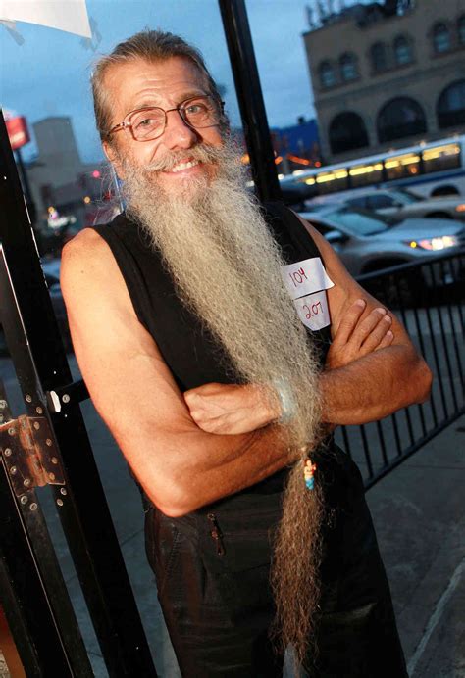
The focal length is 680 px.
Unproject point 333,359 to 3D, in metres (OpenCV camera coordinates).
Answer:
(0.28, 0.06, 1.88)

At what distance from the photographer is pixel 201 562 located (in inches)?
63.2

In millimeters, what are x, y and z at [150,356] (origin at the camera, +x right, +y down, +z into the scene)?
(-185, 39, 1534)

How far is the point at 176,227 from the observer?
65.9 inches

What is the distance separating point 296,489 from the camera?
5.33ft

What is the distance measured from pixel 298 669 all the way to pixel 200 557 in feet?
1.71

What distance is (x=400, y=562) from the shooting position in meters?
3.44

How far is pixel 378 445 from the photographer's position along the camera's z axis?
204 inches

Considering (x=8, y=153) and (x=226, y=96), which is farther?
(x=226, y=96)

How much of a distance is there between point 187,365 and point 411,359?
25.9 inches

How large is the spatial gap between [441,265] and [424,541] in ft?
7.58

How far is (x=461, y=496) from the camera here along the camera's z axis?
3984 mm

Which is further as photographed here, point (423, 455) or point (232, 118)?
point (423, 455)

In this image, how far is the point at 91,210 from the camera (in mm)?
2246

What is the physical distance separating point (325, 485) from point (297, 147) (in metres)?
48.7

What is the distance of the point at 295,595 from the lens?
1645 millimetres

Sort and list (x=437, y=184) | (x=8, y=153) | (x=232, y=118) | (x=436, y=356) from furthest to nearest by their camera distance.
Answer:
(x=437, y=184), (x=436, y=356), (x=232, y=118), (x=8, y=153)

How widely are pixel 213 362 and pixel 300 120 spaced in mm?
53085

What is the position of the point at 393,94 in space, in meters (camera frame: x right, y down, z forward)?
(12.07, -18.31, 50.75)

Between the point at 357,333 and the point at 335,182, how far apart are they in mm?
21693

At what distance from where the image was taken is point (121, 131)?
68.2 inches

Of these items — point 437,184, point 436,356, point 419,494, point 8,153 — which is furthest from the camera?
point 437,184

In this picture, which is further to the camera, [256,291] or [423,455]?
[423,455]
